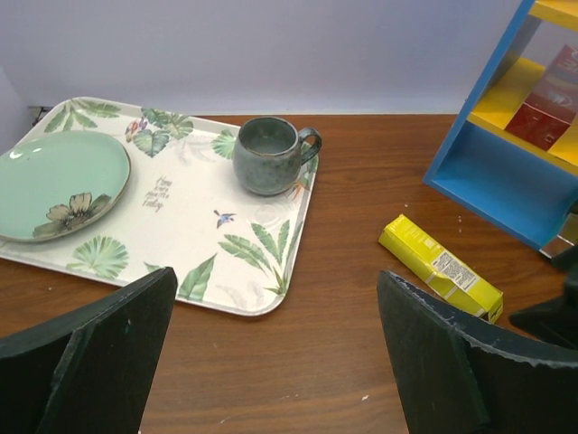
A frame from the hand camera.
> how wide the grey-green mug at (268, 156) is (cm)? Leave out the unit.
9.4
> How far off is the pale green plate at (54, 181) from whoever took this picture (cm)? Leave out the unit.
49.1
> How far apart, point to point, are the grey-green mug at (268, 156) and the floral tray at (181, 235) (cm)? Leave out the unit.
15.6
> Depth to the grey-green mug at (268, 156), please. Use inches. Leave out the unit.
17.5
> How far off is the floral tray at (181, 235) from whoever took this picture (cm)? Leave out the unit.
46.6
